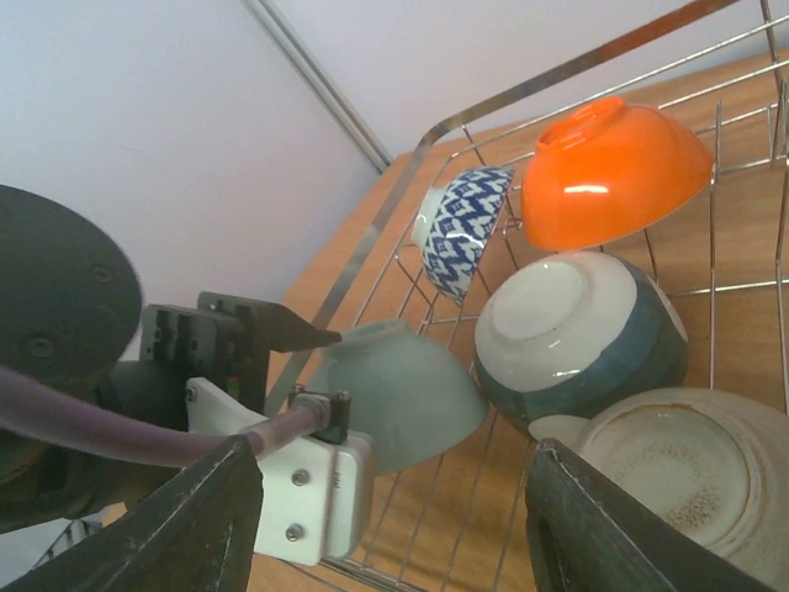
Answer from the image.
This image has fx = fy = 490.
Relative to my fingers, the orange bowl at (605, 173) is on my right.
Seen from the hand camera, aiming at the orange bowl at (605, 173) calls for a shift up.
The forward offset of the orange bowl at (605, 173) from the gripper's fingertips along the tool axis is 0.198 metres.
